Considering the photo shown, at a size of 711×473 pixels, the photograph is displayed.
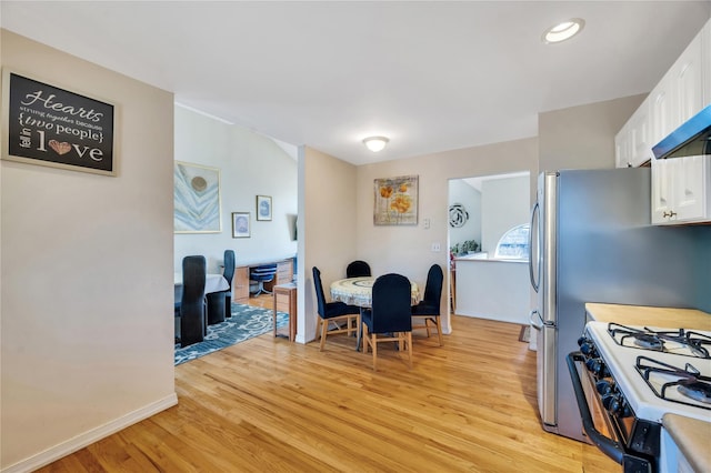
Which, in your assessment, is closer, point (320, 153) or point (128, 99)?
point (128, 99)

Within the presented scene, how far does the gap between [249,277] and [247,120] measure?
13.9 feet

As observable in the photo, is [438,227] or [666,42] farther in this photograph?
[438,227]

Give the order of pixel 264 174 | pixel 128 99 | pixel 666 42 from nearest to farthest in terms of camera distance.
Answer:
pixel 666 42 → pixel 128 99 → pixel 264 174

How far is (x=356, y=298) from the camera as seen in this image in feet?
10.7

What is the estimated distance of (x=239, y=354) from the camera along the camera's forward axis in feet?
10.9

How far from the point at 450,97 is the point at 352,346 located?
2.93m

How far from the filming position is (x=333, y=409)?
7.45 feet

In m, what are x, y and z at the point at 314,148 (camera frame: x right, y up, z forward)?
(-0.55, 1.19, 3.86)

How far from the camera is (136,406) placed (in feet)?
6.93

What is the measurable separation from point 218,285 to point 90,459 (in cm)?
273

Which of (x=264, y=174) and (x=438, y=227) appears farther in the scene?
(x=264, y=174)

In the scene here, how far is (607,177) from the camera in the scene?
181 cm

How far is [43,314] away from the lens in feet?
5.63

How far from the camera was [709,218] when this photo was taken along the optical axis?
1170mm

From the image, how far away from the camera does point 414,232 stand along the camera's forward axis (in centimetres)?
425

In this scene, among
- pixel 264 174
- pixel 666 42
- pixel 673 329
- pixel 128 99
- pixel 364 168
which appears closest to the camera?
pixel 673 329

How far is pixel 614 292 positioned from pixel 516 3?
1.77 meters

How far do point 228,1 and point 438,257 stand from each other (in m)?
3.51

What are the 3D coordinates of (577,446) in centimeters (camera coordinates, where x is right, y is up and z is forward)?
(143, -136, 184)

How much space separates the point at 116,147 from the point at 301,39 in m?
1.50

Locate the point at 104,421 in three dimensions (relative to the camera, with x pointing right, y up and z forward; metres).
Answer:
(-1.72, -1.27, 1.97)

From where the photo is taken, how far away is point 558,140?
103 inches
